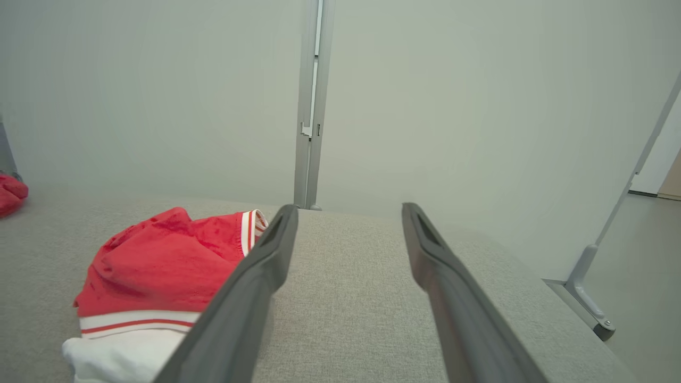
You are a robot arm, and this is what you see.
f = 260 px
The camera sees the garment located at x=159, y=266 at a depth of 230 millimeters.
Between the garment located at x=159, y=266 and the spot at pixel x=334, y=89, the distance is 564 millimeters.
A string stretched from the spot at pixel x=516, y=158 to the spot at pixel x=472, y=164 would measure 130 millimeters.
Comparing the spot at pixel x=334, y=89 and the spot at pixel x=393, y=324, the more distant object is the spot at pixel x=334, y=89.
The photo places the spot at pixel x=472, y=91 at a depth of 669 millimeters.
